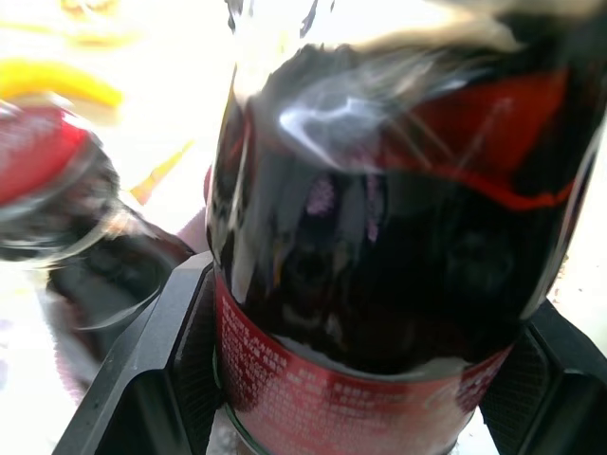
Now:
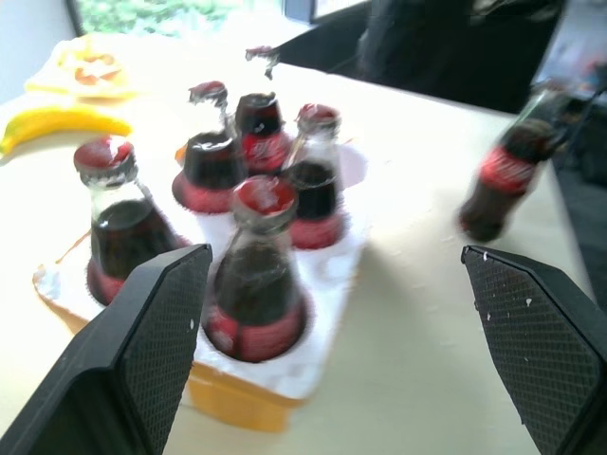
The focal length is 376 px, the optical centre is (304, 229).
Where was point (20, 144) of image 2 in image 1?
out of view
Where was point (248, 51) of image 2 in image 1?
out of view
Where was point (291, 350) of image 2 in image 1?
out of view
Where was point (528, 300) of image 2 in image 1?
on the gripper
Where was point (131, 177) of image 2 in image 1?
moved
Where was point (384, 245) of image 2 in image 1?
hidden
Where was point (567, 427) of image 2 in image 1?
on the gripper
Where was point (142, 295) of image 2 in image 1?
on the gripper
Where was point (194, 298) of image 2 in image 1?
on the gripper
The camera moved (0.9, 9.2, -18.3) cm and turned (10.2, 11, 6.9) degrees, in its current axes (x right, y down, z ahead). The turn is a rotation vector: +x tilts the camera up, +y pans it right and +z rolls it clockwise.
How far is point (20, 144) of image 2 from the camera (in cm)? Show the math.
In image 1: out of view, so can't triangulate
Estimated depth ≈ 47.0 cm
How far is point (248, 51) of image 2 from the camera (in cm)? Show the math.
In image 1: out of view, so can't triangulate
Estimated depth ≈ 29.6 cm
